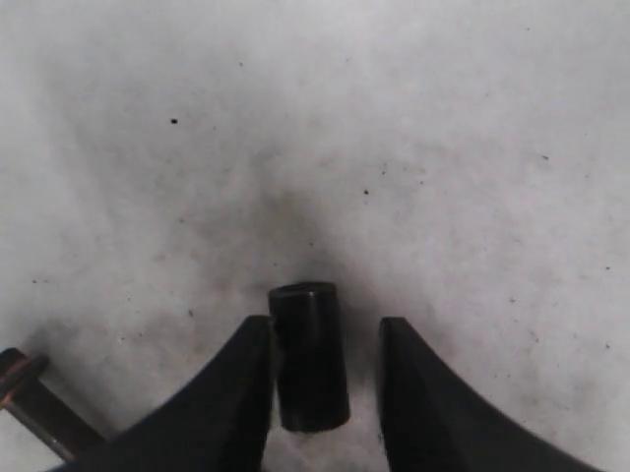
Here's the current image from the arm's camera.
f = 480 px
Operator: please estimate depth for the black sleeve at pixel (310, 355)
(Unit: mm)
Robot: 115
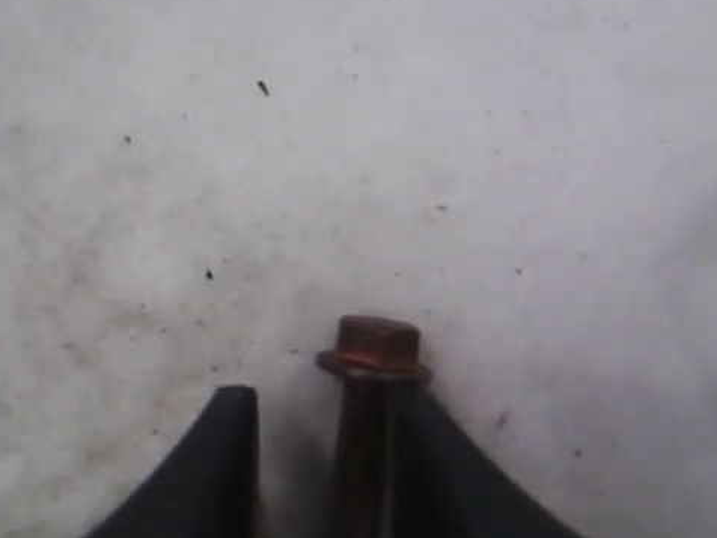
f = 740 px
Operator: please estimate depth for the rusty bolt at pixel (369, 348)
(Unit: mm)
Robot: 126
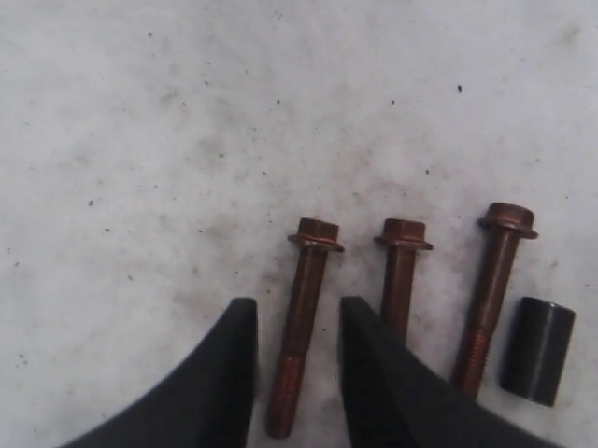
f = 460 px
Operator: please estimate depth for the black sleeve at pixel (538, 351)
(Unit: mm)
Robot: 158
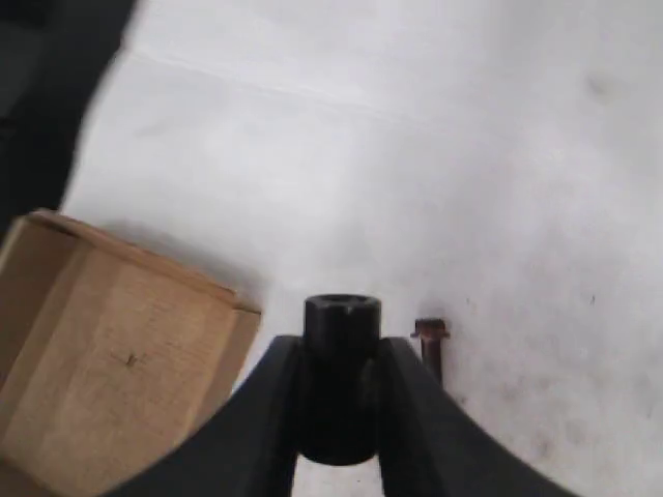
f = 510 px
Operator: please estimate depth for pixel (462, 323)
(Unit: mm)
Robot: 299
